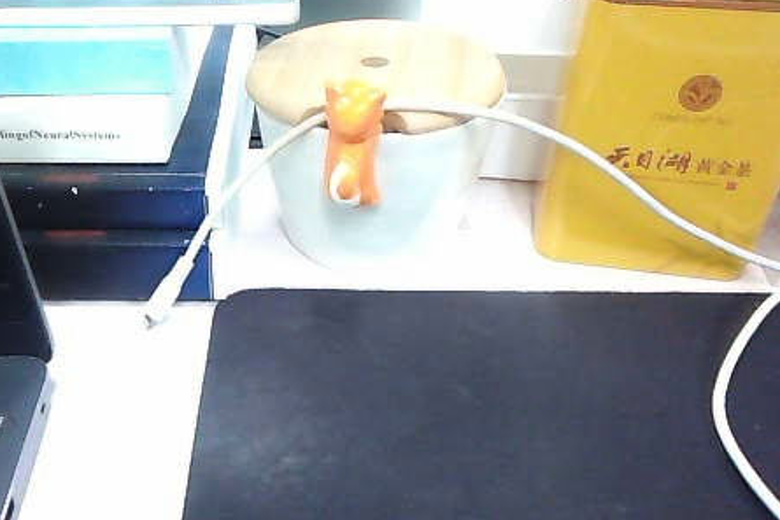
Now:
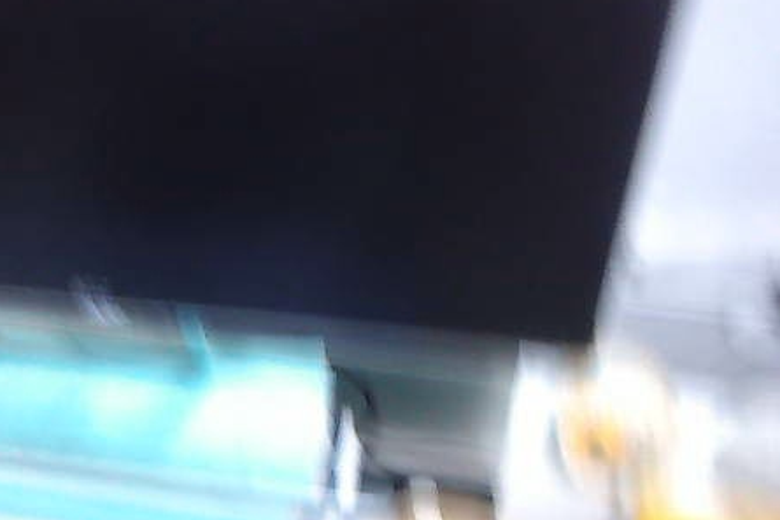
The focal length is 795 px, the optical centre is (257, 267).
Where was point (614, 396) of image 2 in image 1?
out of view
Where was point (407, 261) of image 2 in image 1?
out of view
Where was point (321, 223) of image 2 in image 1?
out of view
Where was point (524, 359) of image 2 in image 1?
out of view
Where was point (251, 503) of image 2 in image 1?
[108, 3]
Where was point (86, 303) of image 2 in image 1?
out of view
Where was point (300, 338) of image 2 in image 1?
out of view
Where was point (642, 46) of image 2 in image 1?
out of view
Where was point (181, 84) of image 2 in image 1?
out of view
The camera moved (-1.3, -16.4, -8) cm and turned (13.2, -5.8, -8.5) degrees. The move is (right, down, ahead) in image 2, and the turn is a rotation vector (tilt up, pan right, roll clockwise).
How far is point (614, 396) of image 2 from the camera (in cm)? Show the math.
Match in image 1: out of view, so can't triangulate
Estimated depth: about 42.8 cm
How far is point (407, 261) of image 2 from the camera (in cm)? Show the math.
Match in image 1: out of view, so can't triangulate
Estimated depth: about 39.9 cm
